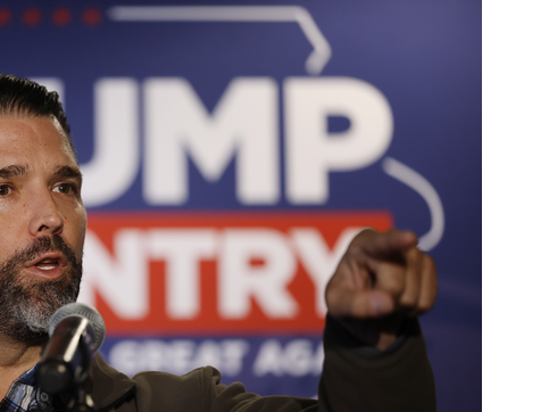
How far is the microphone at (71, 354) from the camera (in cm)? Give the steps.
Edge pixels: (82, 303), (61, 393)
Real span across the line of sight ≈ 6.5 cm
Apparent span = sqrt((82 - 61)^2 + (393 - 303)^2) = 92 px
Focal length ≈ 3260 px
Distance = focal length * real span / apparent span = 3260 * 6.5 / 92 = 230.3 cm
